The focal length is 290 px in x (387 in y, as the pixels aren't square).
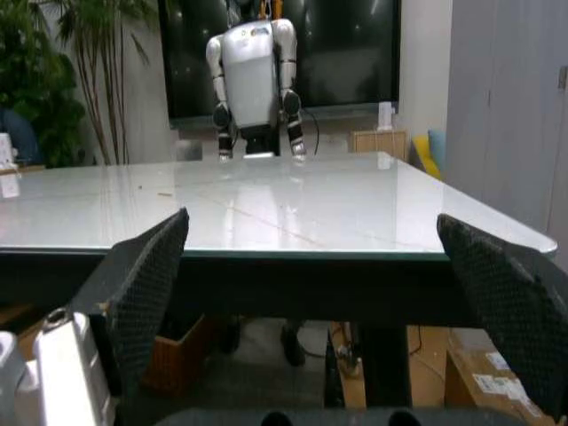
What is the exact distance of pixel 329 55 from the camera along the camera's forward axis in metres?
2.221

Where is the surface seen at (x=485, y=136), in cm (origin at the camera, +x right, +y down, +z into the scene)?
(83.9, -24.7, 118.4)

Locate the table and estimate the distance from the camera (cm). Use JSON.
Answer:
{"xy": [284, 209], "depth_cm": 31.2}

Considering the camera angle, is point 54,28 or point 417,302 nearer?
point 417,302

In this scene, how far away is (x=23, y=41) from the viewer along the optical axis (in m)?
2.318

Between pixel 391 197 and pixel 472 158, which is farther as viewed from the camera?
pixel 472 158

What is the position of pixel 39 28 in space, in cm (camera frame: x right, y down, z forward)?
(-194.7, -112.5, 228.9)

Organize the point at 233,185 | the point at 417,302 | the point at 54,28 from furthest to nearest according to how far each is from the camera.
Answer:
the point at 54,28 > the point at 233,185 > the point at 417,302

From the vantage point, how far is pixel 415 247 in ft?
0.659

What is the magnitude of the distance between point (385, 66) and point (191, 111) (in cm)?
163.1

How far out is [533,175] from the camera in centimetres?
90.4

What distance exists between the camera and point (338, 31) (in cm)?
218.3

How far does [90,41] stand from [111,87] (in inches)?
11.87

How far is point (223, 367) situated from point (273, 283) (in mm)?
1109

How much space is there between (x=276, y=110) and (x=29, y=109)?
7.644 ft

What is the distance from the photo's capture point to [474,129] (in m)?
1.264

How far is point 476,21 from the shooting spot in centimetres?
123.9

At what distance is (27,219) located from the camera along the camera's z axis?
34.8cm
